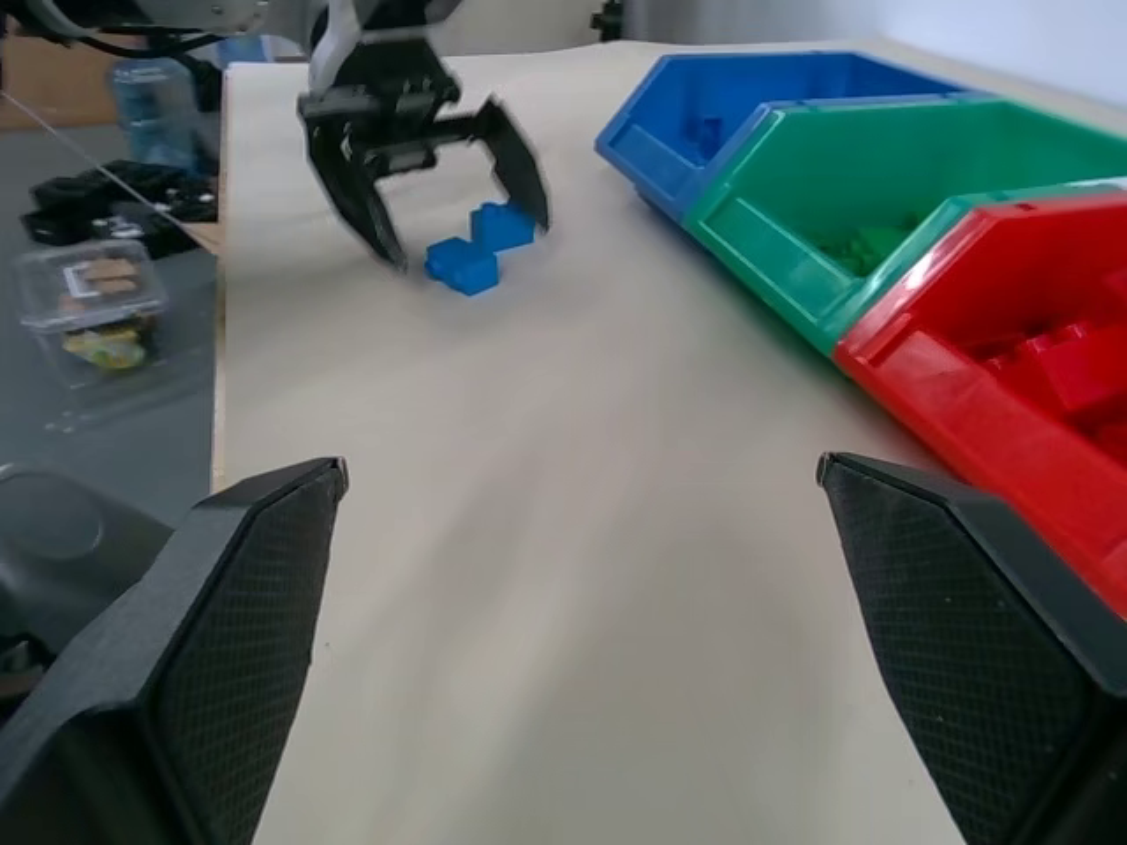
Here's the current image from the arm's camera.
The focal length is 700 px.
If the two were slid sideways, each keeping its distance from the camera, until they overlapped in the picture, which of the blue block located at (467, 268) or the red block located at (1008, 423) would be partly hidden?
[A] the red block
[B] the blue block
B
If a sideways scanning beam hits the blue block located at (467, 268) after the red block located at (1008, 423), is it travelling toward the right or left?
[A] right
[B] left
B
If the aim is to nudge the blue block located at (467, 268) so it ends up nearer the red block located at (1008, 423), should the gripper contact the blue block located at (467, 268) on its left or right side from the camera's perspective?
[A] right
[B] left
B
Moving straight at a fixed speed, which of the blue block located at (467, 268) or the red block located at (1008, 423) would take the camera fewer seconds to touch?
[A] the red block
[B] the blue block
A
